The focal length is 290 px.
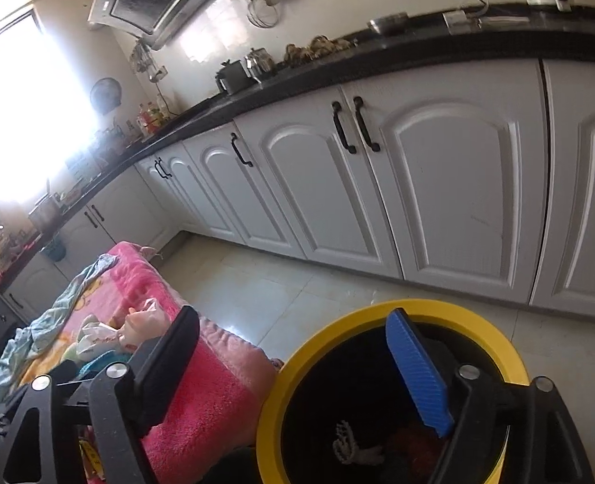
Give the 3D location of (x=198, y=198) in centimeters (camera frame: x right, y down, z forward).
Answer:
(-49.5, -21.6, 138.7)

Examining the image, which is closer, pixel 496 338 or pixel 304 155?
pixel 496 338

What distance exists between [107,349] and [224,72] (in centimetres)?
133.3

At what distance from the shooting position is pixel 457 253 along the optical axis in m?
0.640

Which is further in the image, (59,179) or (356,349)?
(59,179)

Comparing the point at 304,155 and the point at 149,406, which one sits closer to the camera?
the point at 149,406

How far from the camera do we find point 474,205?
52.2cm

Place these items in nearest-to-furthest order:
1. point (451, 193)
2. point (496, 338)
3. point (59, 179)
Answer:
point (496, 338), point (451, 193), point (59, 179)

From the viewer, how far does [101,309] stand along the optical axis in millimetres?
516

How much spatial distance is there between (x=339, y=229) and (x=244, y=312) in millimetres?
602

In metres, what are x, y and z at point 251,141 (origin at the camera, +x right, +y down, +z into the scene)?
(-0.138, -0.299, 0.826)

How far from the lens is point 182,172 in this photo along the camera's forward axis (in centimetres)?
129.2

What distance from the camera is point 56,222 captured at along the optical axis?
135.4cm

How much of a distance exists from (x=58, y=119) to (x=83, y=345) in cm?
227.4

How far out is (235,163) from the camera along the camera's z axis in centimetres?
96.7

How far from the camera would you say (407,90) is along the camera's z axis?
0.446m

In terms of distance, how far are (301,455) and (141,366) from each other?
0.284 metres

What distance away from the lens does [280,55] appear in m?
1.143

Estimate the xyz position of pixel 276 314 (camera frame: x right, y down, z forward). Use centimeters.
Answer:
(-8.4, 28.9, 112.9)

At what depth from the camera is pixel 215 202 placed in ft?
4.258

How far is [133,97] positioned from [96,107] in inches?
13.86

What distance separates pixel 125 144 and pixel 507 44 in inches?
96.09

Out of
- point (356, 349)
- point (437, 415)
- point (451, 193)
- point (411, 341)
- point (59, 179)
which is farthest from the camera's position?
point (59, 179)
